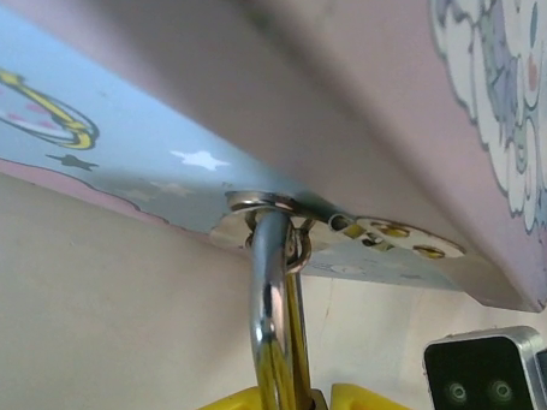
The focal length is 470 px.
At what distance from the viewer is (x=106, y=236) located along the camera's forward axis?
0.105 metres

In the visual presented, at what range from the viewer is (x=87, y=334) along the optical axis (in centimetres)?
10.2

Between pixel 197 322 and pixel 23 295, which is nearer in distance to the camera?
pixel 23 295

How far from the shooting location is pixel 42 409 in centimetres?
9.4

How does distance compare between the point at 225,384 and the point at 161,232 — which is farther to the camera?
the point at 225,384

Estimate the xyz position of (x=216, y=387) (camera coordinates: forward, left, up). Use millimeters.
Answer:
(138, 17, -54)

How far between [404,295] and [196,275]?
18.5cm

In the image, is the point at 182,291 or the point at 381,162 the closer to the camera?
the point at 381,162

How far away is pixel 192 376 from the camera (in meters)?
0.129

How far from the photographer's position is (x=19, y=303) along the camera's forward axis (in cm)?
9.0

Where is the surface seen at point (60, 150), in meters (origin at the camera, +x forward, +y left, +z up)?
(0.072, 0.031, 0.008)

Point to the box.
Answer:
(307, 78)

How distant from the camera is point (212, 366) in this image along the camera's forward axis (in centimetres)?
13.6

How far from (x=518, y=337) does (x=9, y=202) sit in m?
0.166

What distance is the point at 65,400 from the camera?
0.321 ft

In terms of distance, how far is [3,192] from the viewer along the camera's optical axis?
0.285 ft

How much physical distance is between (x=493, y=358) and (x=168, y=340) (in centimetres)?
12.0

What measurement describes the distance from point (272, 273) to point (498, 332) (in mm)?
143
